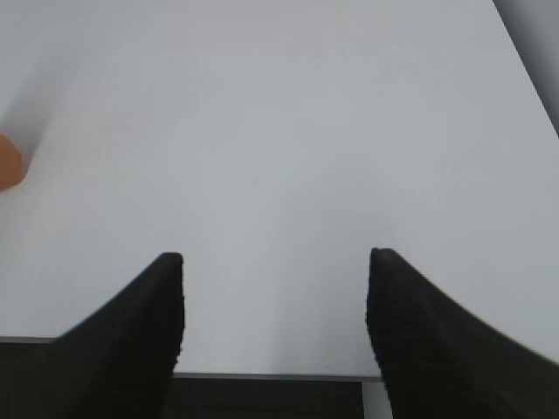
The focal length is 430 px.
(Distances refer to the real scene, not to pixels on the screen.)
> What's the length of the vector from the spot at pixel <454, 189> to the spot at pixel <476, 109>? No need to be exact.
5in
> What's the length of the vector from the spot at pixel <403, 155> to the spot at pixel <281, 298>? No need to be exact.
8in
> What's the length of the vector from the spot at pixel <150, 104> to the spot at pixel <370, 352>? No need to be exact.
14in
> Judge whether the spot at pixel <454, 189> lies more than 9in away from the camera.
yes
> Camera-wise, the spot at pixel <476, 109> or the spot at pixel <464, 346>, which is closer?
the spot at pixel <464, 346>
> What's the distance from my viewpoint to the spot at pixel <281, 298>? No need to be exact.
14in
